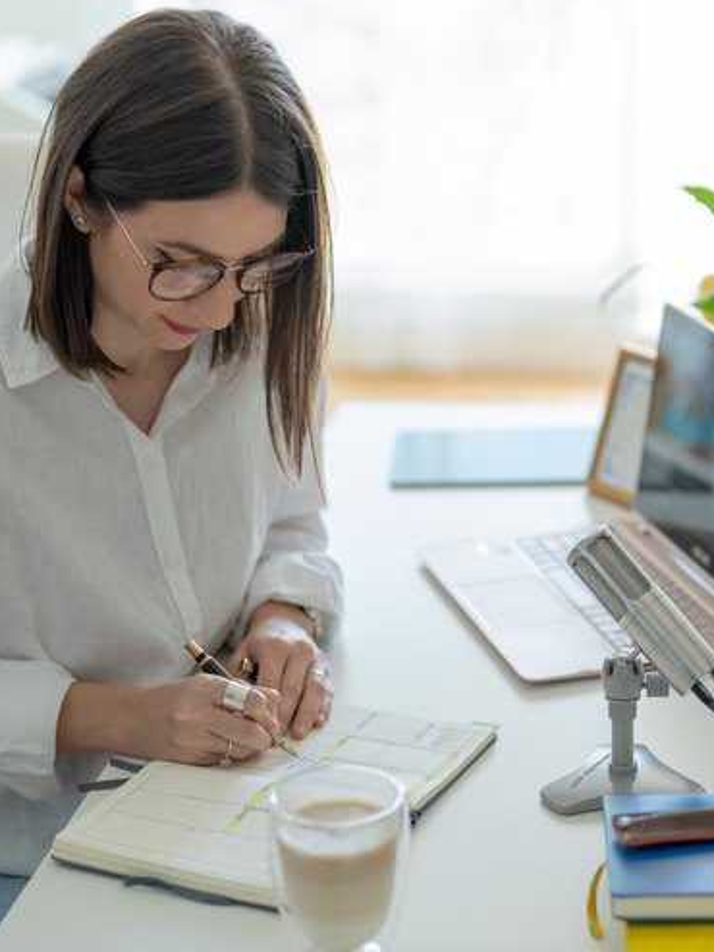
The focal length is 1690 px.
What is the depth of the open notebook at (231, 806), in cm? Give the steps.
Edges: (54, 859), (497, 730)
Real span ≈ 33.4 cm
Span in the image = √((497 - 54)² + (859 - 730)²) = 461 px
Depth = focal length · real span / span in the image = 1690 · 33.4 / 461 = 122.4 cm
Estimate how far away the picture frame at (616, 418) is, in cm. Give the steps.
Edges: (636, 347), (608, 502)
Real span ≈ 17.9 cm
Span in the image = √((636 - 608)² + (502 - 347)²) = 158 px
Depth = focal length · real span / span in the image = 1690 · 17.9 / 158 = 191.5 cm
